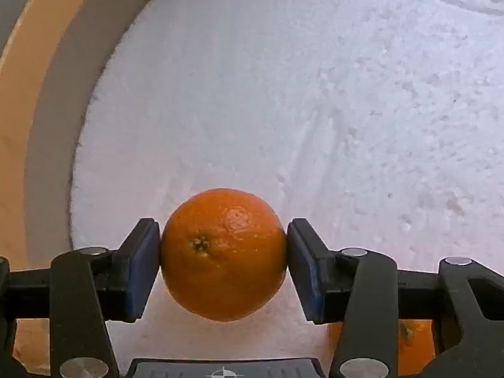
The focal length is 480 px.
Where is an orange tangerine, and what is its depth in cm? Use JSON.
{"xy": [224, 254], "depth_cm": 12.2}
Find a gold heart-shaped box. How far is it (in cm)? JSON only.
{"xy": [15, 104], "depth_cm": 18.0}
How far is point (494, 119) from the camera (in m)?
0.193
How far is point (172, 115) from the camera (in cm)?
22.6
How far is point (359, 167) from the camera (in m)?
0.198
